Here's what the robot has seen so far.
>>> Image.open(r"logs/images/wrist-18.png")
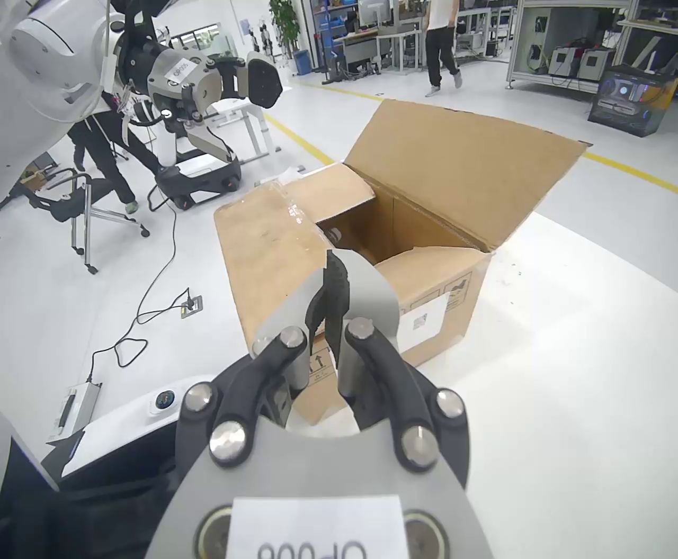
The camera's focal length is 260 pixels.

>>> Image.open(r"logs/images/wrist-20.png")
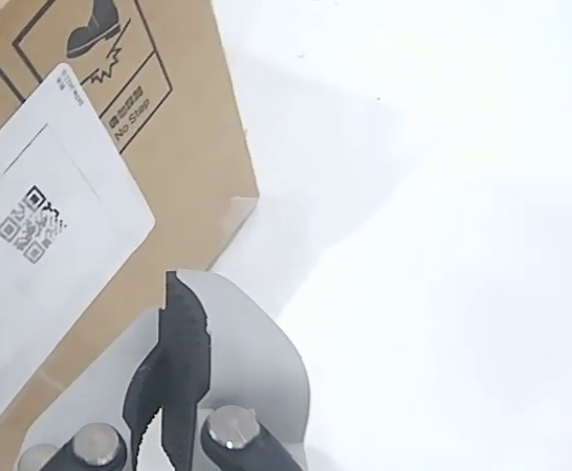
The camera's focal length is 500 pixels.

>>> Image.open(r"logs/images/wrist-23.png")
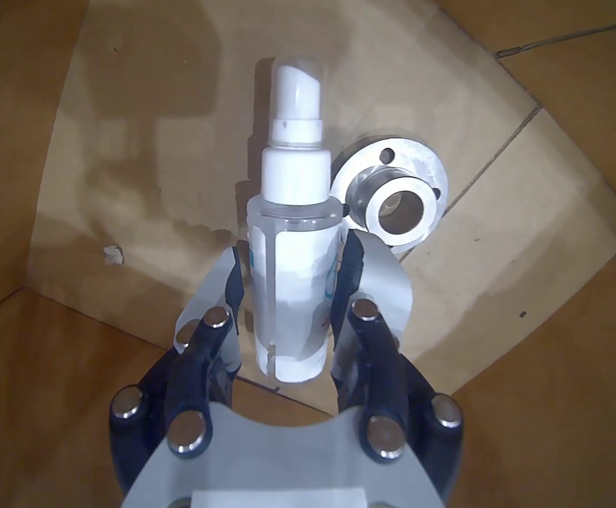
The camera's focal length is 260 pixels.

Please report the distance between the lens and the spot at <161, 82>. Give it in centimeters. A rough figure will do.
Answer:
The camera is 10 centimetres from the spot at <161, 82>.
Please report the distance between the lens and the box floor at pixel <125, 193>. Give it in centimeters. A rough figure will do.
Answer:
The depth is 12 centimetres.
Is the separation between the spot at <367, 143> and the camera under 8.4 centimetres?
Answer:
no
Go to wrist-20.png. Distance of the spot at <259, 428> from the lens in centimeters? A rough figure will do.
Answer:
8 centimetres.
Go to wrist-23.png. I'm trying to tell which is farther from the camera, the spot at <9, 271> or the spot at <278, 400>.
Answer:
The spot at <278, 400>, I'd say.
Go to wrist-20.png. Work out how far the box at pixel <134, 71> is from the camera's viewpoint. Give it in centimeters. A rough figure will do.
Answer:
Approximately 14 centimetres.
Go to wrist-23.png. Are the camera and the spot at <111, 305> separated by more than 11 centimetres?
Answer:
yes
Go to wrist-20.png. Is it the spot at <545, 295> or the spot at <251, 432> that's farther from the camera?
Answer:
the spot at <545, 295>
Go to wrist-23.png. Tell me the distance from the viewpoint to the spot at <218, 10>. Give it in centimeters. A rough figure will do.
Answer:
The camera is 9 centimetres from the spot at <218, 10>.
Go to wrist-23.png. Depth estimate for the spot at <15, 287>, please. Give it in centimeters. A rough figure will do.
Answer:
Roughly 13 centimetres from the viewpoint.
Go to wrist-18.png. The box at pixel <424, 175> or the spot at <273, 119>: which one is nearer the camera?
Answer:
It's the box at pixel <424, 175>.
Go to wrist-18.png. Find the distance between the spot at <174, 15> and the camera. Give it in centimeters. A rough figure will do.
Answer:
Close to 426 centimetres.
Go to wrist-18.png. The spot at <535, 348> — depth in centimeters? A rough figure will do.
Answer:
31 centimetres, roughly.
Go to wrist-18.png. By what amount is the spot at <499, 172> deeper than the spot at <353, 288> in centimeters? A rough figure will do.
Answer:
15 centimetres, approximately.
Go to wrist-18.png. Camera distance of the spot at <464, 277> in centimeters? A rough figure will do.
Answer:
Maybe 24 centimetres.
